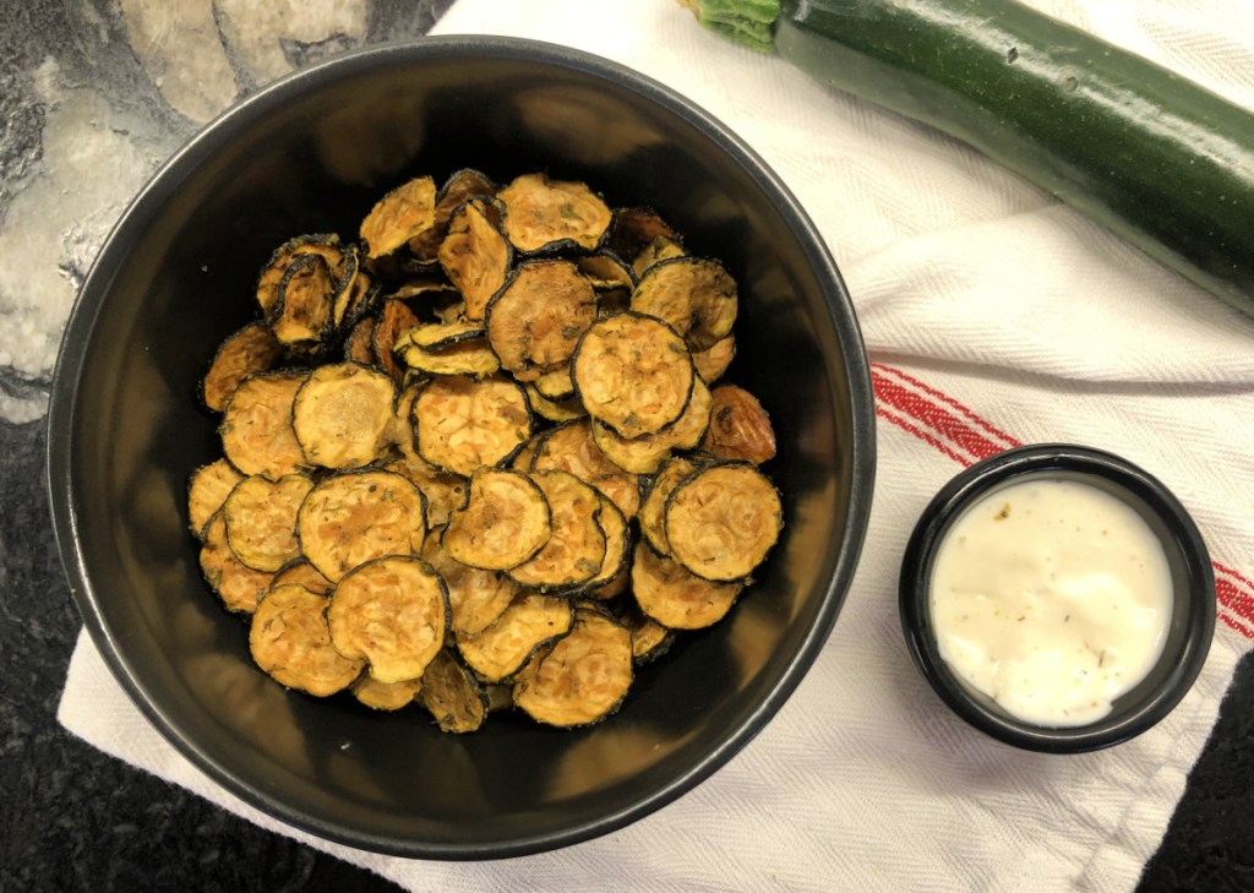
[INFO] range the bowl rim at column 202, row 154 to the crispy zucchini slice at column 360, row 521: 9 cm
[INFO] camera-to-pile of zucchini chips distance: 34 cm
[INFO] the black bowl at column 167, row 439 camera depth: 34 cm
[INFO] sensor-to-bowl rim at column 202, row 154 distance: 32 cm
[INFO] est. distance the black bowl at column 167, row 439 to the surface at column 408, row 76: 10 cm
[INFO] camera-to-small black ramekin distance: 35 cm
